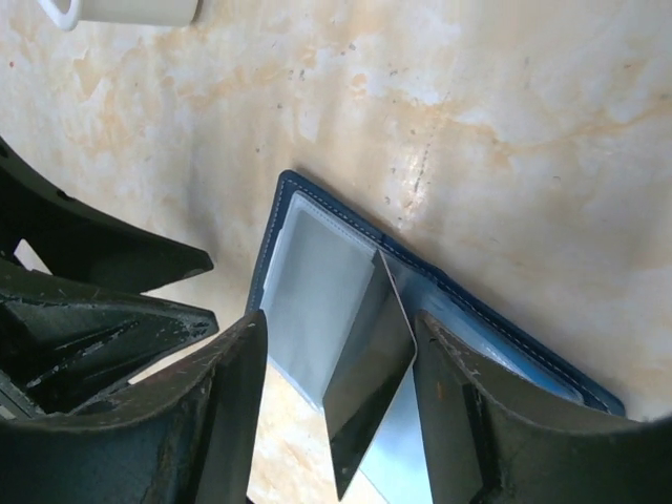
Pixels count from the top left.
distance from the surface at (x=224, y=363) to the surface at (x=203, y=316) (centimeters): 12.1
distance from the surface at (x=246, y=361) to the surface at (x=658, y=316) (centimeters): 11.7
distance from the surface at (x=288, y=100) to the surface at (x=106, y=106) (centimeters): 17.8
